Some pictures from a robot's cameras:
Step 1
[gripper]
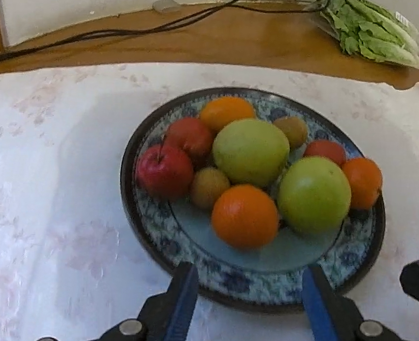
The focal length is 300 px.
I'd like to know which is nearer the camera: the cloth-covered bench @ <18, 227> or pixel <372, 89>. The cloth-covered bench @ <18, 227>.
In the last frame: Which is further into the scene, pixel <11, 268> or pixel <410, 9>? Pixel <410, 9>.
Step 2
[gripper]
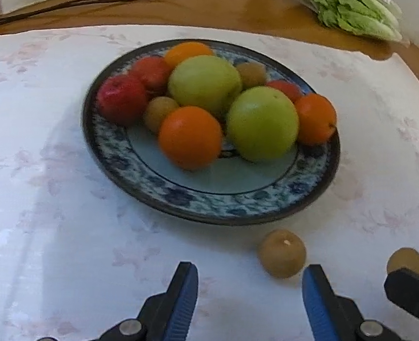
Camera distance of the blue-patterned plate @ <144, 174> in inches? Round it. 7 inches.
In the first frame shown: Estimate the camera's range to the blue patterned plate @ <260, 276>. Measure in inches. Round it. 6 inches.
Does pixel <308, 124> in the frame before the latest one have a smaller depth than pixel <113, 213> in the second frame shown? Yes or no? No.
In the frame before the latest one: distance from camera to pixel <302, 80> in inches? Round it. 12 inches.
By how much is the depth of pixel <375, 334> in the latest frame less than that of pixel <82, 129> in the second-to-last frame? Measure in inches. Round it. 6 inches.
